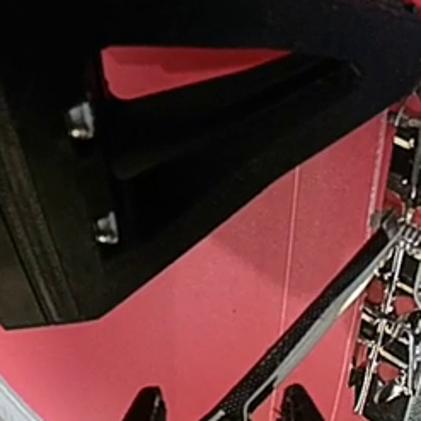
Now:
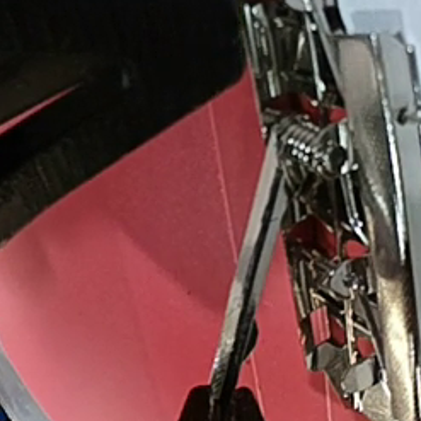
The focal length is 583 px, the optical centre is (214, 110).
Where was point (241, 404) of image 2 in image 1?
on the gripper
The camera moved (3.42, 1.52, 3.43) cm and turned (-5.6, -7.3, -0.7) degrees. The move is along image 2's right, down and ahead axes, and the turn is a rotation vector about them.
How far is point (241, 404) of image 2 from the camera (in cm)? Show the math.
Match in image 1: it moves with the camera, so can't triangulate
Depth ≈ 8.3 cm
